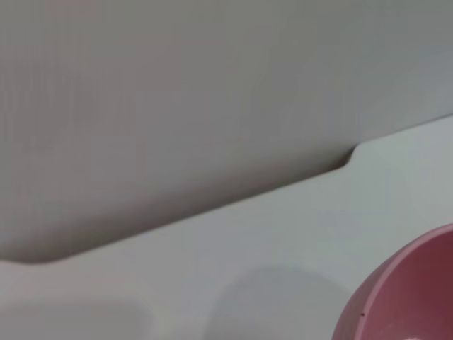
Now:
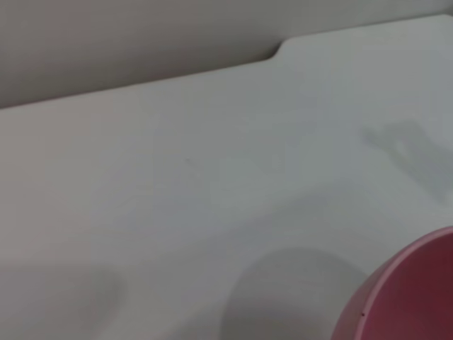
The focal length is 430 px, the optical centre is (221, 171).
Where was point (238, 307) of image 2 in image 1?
out of view
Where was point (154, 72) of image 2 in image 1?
[239, 185]
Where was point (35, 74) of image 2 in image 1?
[145, 201]
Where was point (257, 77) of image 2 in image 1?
[333, 185]
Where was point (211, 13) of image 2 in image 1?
[291, 135]
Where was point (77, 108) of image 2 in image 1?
[179, 231]
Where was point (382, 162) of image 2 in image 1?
out of view
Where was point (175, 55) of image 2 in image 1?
[258, 170]
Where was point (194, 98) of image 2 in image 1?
[277, 212]
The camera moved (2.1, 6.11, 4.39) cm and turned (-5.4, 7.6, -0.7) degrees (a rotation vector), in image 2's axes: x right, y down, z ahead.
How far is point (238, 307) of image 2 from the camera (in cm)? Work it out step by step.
In image 1: out of view, so can't triangulate
Estimated depth: about 25.6 cm
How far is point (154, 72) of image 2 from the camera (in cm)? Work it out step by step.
In image 1: (239, 185)
Lens distortion: small
Without the rotation = (239, 185) rotated by (5.4, -7.6, 0.7) degrees = (182, 144)
Shift in y = 144 - 72 = 72 px
Pixels from centre = 144 - 171 = -27 px
Depth = (focal length * move down - pixels from centre * move ahead) / shift = (430 * 6.11 - (-27) * 4.39) / 72 = (2627.3 - (-118.53)) / 72 = 2745.83 / 72 = 38.1 cm
